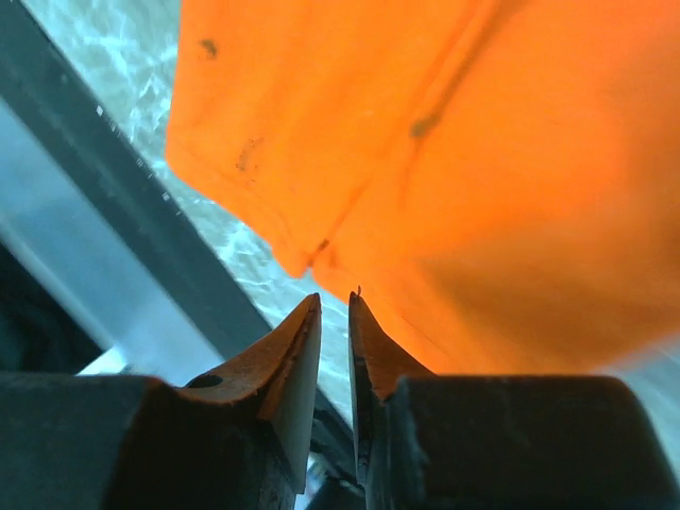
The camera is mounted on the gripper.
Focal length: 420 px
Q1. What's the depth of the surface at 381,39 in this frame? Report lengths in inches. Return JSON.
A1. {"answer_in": 5.1}

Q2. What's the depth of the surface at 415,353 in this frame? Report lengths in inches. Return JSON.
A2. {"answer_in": 7.9}

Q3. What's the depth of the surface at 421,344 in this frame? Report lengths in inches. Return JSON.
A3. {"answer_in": 7.8}

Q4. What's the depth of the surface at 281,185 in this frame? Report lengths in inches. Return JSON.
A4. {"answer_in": 7.4}

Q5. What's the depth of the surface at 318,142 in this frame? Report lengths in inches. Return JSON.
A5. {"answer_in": 6.6}

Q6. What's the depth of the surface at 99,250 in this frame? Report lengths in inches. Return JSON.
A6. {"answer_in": 16.2}

